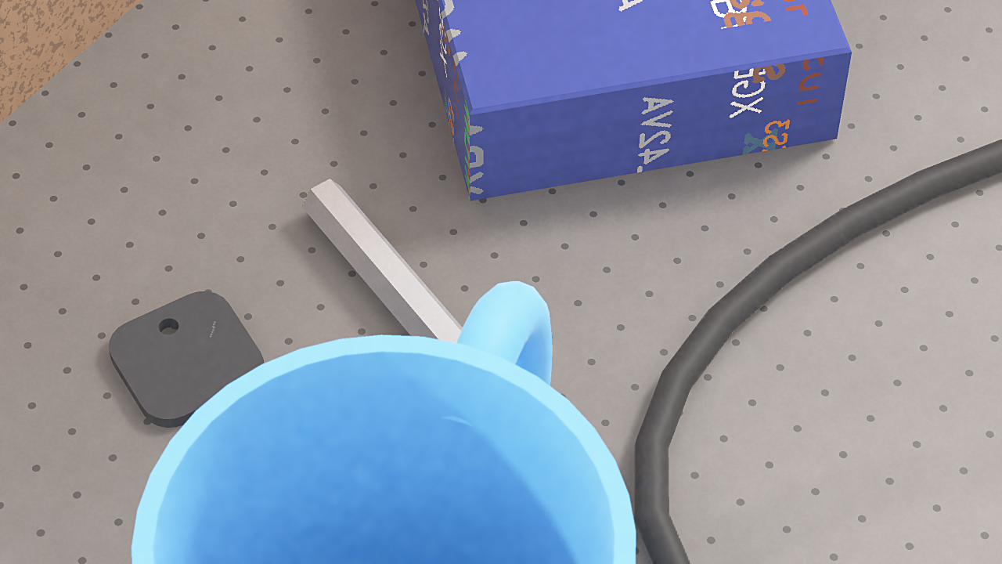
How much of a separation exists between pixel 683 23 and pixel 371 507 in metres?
0.147

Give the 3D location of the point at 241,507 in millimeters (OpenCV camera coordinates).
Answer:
(-40, 35, 397)

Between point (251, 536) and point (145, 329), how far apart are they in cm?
10.7

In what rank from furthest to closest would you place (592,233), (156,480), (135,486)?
(592,233), (135,486), (156,480)

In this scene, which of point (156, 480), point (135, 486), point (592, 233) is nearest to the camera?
point (156, 480)

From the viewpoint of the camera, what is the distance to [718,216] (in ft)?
1.720

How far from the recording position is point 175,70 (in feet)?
1.796

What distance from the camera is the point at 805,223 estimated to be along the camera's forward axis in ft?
1.717

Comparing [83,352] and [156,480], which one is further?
[83,352]

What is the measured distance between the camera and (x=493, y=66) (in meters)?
0.510

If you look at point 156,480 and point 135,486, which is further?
point 135,486

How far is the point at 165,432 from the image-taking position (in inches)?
19.36

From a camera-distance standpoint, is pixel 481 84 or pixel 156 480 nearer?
pixel 156 480

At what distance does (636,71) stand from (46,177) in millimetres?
124

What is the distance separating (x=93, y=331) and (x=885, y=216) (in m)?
0.161

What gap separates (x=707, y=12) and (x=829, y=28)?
0.082ft

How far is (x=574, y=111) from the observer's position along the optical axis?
0.510 metres

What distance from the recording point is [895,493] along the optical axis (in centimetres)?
48.4

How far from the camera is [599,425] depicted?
1.618ft

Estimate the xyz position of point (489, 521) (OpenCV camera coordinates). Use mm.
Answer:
(-2, 39, 413)

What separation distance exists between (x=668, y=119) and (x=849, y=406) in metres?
0.070

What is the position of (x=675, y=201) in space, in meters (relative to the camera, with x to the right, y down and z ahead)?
(0.036, -0.017, 0.526)

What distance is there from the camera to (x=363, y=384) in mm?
387
